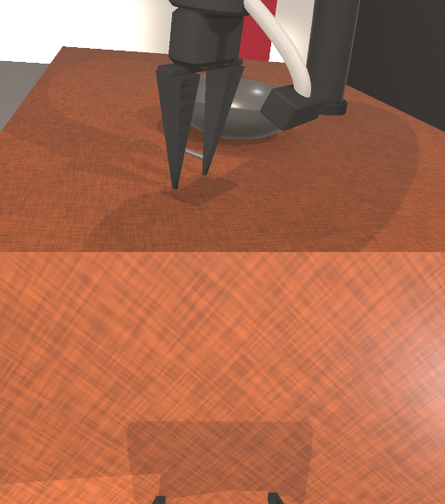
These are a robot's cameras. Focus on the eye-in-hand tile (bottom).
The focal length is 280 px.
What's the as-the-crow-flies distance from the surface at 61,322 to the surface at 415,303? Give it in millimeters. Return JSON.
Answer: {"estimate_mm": 115}
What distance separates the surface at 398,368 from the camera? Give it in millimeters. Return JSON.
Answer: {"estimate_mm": 99}
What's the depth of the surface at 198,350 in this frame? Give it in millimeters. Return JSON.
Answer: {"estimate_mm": 95}
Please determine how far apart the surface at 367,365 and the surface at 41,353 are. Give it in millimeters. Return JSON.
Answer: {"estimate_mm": 113}
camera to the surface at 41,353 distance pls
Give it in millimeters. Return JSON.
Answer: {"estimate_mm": 95}
